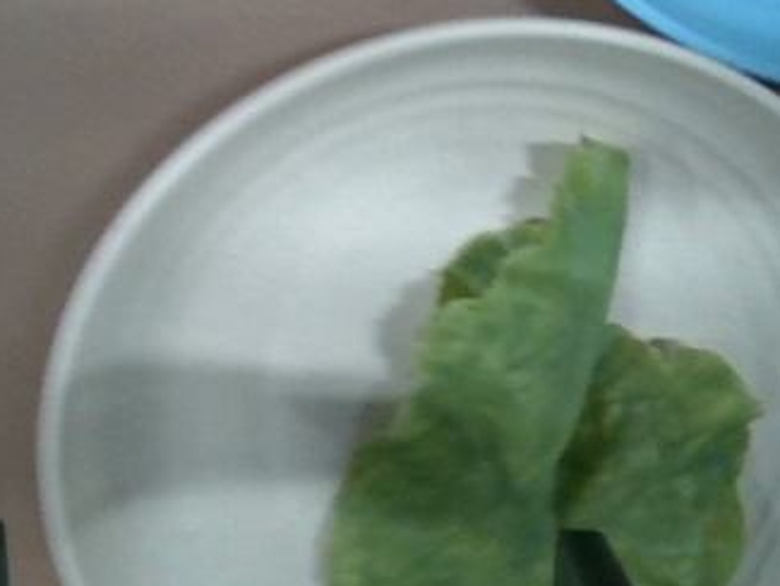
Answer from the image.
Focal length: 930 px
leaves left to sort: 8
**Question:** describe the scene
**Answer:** A crinkled green leaf, like lettuce, sits on a round whitish plate on a brownish surface. Part of a blue object shows in the top right corner, and a dark shape pokes in at the bottom edge.

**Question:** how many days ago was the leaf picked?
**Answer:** I can't tell from a photo when it was picked.

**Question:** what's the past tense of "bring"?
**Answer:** Brought

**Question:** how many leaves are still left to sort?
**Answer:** 8 leaves

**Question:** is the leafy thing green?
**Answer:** Yes, it's green.

**Question:** How long is a straight line from the fingertips to the beige plate at (214, 426)?
**Answer:** Estimated at 0.060 meters.

